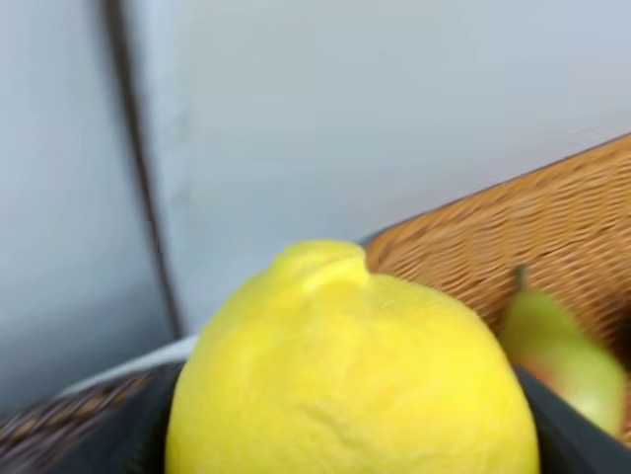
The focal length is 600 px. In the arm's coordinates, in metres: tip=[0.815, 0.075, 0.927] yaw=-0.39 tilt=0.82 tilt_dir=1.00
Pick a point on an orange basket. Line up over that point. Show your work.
Orange basket: pixel (513, 247)
Going straight down, the gripper lands at: (337, 386)
Offset right in the picture: about 0.143 m
Offset up in the picture: about 0.108 m
Picture right, in the arm's axes = (cos(yaw), sin(yaw)) = (cos(-0.39), sin(-0.39)) = (0.925, -0.380)
Picture up, in the arm's axes = (-sin(yaw), cos(yaw)) = (0.380, 0.925)
Move = offset right * picture right + offset up * picture up = 0.143 * (0.925, -0.380) + 0.108 * (0.380, 0.925) = (0.173, 0.046) m
Goal = tip + move = (0.815, 0.075) + (0.173, 0.046) = (0.988, 0.121) m
Length of the move = sqrt(0.173^2 + 0.046^2) = 0.179 m
Lined up already (within 0.02 m)? 0.179 >= 0.02, so no
